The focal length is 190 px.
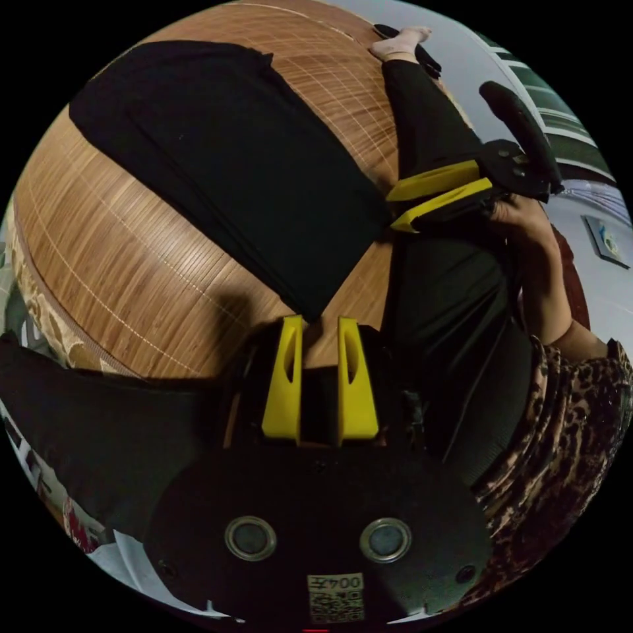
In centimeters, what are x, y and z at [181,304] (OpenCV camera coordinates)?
(-13.6, -1.7, 15.3)

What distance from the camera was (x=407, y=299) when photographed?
11.43 inches

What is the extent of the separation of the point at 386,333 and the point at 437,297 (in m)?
0.12

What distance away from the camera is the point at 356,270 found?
258 millimetres

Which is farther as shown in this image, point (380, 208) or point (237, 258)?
point (380, 208)

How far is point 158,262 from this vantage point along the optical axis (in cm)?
13.2

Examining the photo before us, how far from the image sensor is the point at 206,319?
17.0cm

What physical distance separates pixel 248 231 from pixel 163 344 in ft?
0.47

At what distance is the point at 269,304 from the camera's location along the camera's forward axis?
0.20 metres

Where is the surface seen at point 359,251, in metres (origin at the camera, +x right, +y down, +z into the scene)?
(0.055, -0.098, 0.243)

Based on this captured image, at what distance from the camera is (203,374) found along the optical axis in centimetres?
17.8

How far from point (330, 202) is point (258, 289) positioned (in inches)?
5.31

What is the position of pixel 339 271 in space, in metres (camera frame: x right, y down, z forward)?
(0.026, -0.064, 0.232)

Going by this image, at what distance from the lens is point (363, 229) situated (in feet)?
0.78

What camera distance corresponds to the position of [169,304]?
147 mm

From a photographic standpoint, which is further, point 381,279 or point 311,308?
point 381,279

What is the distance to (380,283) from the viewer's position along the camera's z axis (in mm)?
297

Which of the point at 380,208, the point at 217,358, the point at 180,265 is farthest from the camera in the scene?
the point at 380,208

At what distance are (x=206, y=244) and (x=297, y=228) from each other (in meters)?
0.10

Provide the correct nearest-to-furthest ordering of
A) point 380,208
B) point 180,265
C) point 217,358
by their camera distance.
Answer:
point 180,265, point 217,358, point 380,208

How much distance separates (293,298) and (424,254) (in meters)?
0.22

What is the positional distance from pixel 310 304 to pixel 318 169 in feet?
0.55

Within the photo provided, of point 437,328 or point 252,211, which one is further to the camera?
point 437,328
